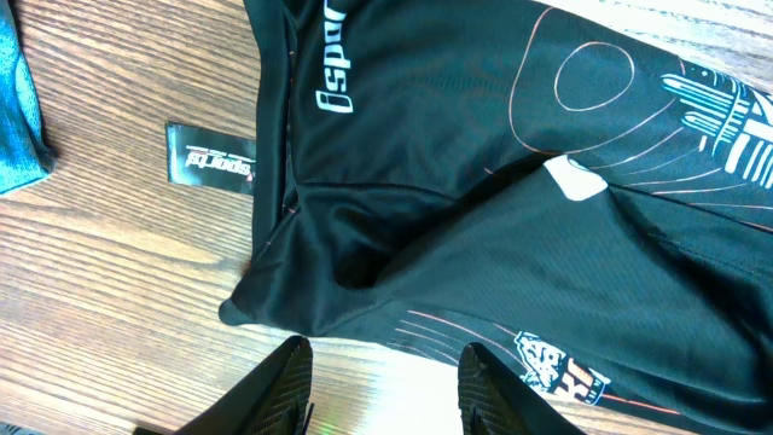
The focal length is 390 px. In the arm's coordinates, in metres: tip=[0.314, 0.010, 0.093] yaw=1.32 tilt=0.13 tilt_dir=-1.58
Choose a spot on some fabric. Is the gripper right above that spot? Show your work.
Fabric: at (439, 245)
Going straight down, the gripper lands at: (413, 197)
Gap right in the picture ≈ 0.013 m
Gap up in the picture ≈ -0.018 m
Picture right, in the arm's axes = (cos(yaw), sin(yaw)) = (cos(1.32), sin(1.32)) = (0.248, 0.969)
Picture up, in the arm's axes = (-sin(yaw), cos(yaw)) = (-0.969, 0.248)
Move = gap right · picture right + gap up · picture up = 0.013 · (0.248, 0.969) + (-0.018) · (-0.969, 0.248) = (0.021, 0.008) m
Target = tip + move = (0.314, 0.010) + (0.021, 0.008) = (0.335, 0.018) m
Distance to move = √(0.021² + 0.008²) = 0.022 m
Lined up (within 0.02 m)? 0.022 ≥ 0.02, so no
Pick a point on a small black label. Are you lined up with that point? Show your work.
Small black label: at (210, 156)
Going straight down, the gripper lands at: (413, 197)
Gap right in the picture ≈ -0.100 m
Gap up in the picture ≈ 0.012 m
Picture right, in the arm's axes = (cos(yaw), sin(yaw)) = (cos(1.32), sin(1.32)) = (0.248, 0.969)
Picture up, in the arm's axes = (-sin(yaw), cos(yaw)) = (-0.969, 0.248)
Move = gap right · picture right + gap up · picture up = -0.100 · (0.248, 0.969) + 0.012 · (-0.969, 0.248) = (-0.036, -0.094) m
Target = tip + move = (0.314, 0.010) + (-0.036, -0.094) = (0.278, -0.084) m
Distance to move = √((-0.036)² + (-0.094)²) = 0.101 m
Lined up (within 0.02 m)? 0.101 ≥ 0.02, so no
